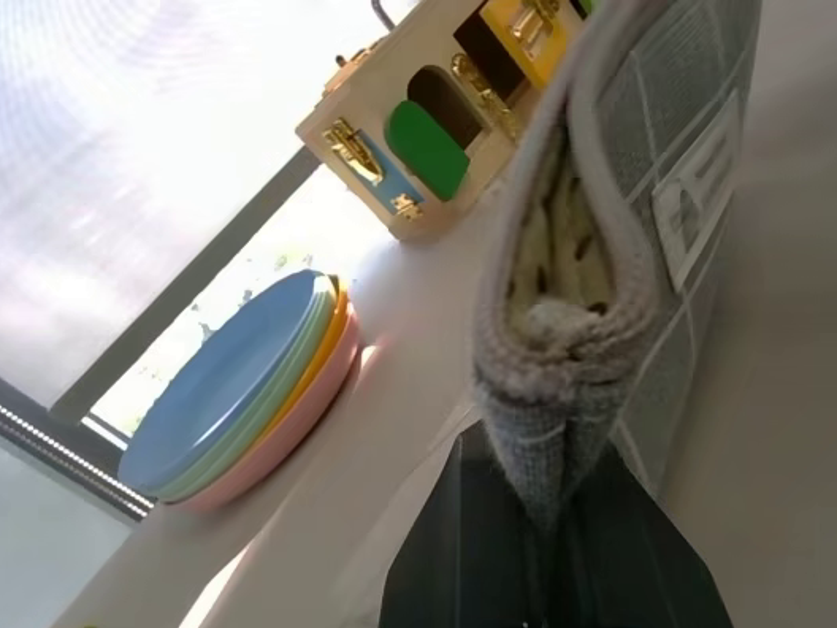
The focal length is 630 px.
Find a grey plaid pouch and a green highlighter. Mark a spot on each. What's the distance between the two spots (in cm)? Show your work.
Grey plaid pouch: pixel (596, 297), depth ≈ 6.8 cm
Green highlighter: pixel (412, 134), depth ≈ 45.2 cm
Difference in the image plane ≈ 18.0 cm
Depth difference = 45.2 - 6.8 = 38.4 cm
Distance = √(difference in the image plane² + depth difference²) = √(18.0² + 38.4²) = 42.4 cm
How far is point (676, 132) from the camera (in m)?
0.13
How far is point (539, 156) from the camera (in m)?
0.08
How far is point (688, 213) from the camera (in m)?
0.14
